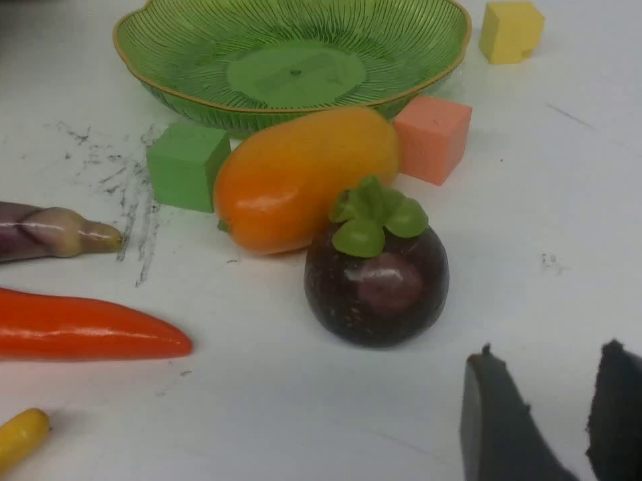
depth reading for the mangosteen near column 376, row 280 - 0.239 m.
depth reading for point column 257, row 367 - 0.265 m.
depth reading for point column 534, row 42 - 0.465 m.
